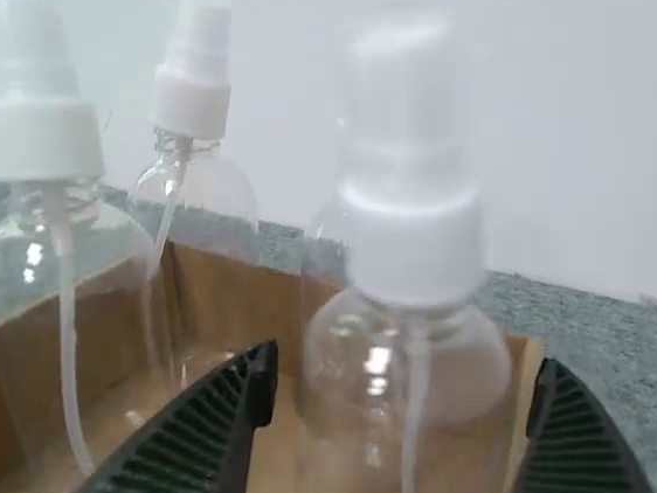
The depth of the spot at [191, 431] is 9cm.
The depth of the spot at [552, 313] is 33cm.
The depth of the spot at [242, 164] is 42cm.
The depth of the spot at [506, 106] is 32cm.
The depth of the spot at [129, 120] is 44cm.
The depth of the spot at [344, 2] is 33cm.
